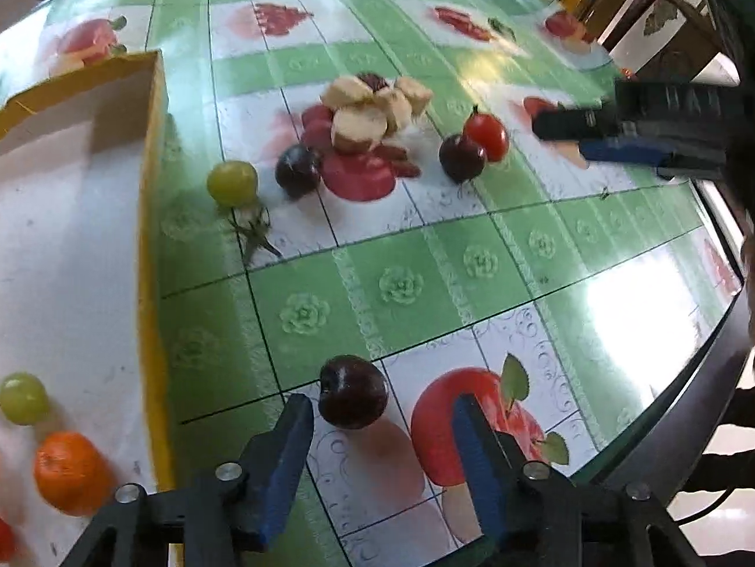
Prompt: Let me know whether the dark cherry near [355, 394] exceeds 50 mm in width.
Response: No.

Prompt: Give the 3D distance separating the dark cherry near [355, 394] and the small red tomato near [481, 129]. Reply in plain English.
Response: Best guess: 175 mm.

